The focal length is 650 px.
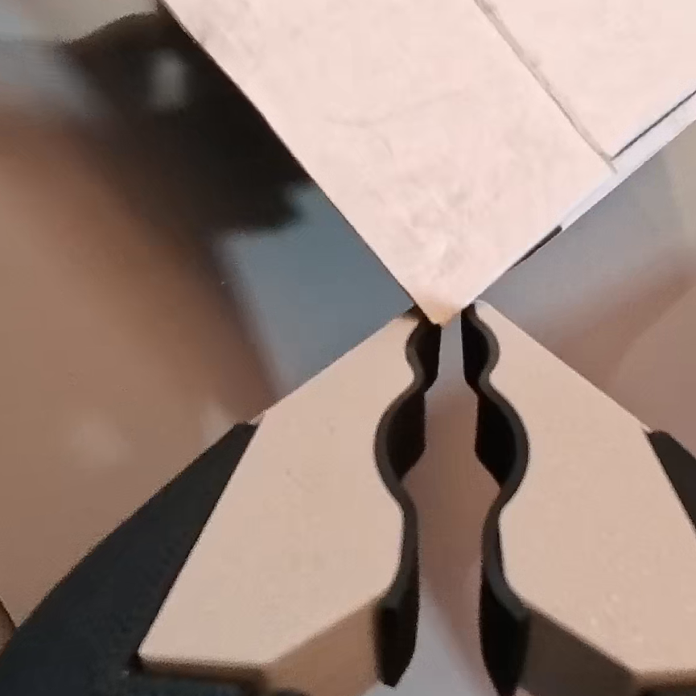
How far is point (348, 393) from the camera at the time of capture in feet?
0.338

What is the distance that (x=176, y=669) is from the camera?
6.7cm

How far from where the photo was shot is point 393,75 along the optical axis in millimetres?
129

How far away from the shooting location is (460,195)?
12.6cm

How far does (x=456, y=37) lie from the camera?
13.2 cm

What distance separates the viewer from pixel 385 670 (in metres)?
0.076
